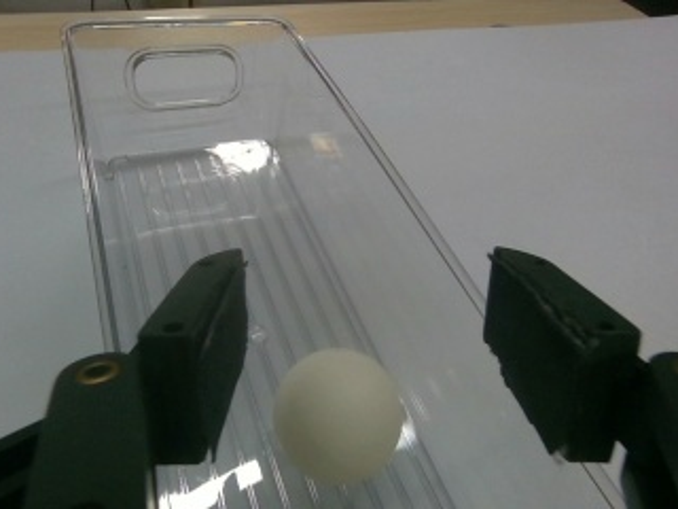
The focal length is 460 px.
Give an estimate of the distance between pixel (x=611, y=225) and pixel (x=657, y=189). Give it in cm. Roughly is fine.
6 centimetres
Need to know if pixel (x=566, y=219) is further from the camera than pixel (x=643, y=480).
yes
Estimate the camera's range to pixel (x=401, y=149). Give it in cm. Roughly is fine.
29 centimetres
is pixel (x=611, y=225) nearer to camera compared to pixel (x=26, y=30)
yes
What's the distance from my viewpoint to pixel (x=657, y=189), in cm? Roughly is fine.
32 centimetres
Tell me the distance from the viewpoint to pixel (x=414, y=117). Give it in cm. Roughly is fine.
32 centimetres
